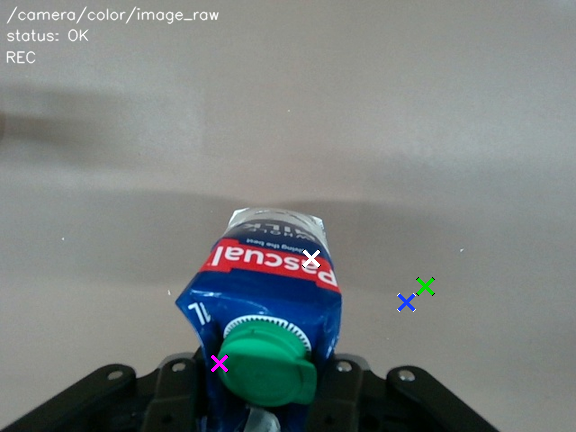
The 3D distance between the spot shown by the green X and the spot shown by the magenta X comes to fourteen inches.
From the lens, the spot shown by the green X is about sixteen inches away.
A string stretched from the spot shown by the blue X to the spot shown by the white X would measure twelve inches.
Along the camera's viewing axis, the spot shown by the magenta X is five inches out.
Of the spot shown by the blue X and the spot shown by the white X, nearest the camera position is the spot shown by the white X.
